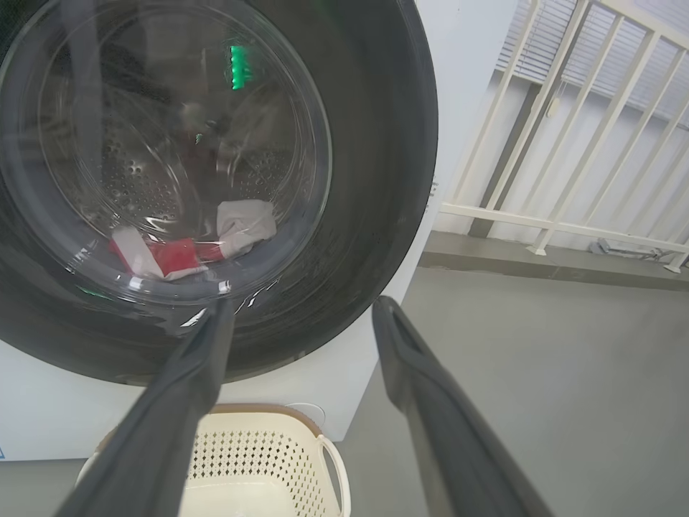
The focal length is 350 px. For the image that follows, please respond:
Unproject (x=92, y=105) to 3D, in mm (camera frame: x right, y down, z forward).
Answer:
(-265, -163, 341)

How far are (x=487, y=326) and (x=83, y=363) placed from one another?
47.11 inches

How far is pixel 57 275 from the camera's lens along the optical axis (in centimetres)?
32.5

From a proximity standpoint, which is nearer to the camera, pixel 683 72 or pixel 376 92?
pixel 376 92

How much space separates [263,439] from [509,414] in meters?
0.641

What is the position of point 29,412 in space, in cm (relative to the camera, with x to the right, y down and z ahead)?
(-41.3, 20.2, 39.1)

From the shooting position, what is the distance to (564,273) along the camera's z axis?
1789mm

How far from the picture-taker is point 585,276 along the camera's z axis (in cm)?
182.7

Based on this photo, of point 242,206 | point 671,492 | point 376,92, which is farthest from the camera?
point 671,492

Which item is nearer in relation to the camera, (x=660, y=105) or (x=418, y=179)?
(x=418, y=179)

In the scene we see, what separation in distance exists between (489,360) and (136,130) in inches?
41.42

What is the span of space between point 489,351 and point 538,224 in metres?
0.898

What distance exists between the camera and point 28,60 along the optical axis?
0.261 meters

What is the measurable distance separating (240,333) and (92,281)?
0.176 m

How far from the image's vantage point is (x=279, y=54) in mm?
324

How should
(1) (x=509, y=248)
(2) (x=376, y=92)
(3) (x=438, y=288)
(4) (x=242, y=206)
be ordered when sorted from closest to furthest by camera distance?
(2) (x=376, y=92) < (4) (x=242, y=206) < (3) (x=438, y=288) < (1) (x=509, y=248)

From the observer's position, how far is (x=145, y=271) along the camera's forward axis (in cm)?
39.6

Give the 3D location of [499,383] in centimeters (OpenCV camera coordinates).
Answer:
(41.8, 34.1, 97.4)

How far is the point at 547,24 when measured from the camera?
4.605ft

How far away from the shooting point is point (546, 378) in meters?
1.054

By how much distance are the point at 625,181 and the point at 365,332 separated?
1.825m

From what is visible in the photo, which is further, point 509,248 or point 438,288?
point 509,248

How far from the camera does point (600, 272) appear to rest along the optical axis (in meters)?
1.834
